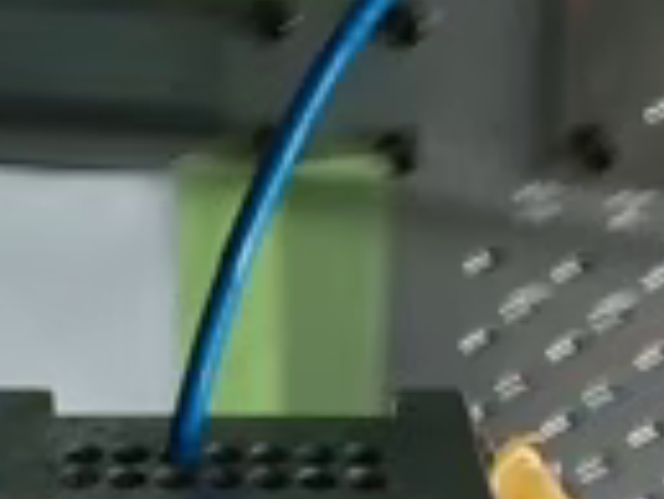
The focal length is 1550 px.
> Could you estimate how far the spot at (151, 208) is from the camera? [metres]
0.371 m
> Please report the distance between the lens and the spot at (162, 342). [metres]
0.383 m
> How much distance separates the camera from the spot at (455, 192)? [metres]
0.359 m
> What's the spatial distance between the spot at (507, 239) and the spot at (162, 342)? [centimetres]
8.9 cm
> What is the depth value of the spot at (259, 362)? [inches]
14.9 in
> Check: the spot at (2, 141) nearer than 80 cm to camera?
Yes
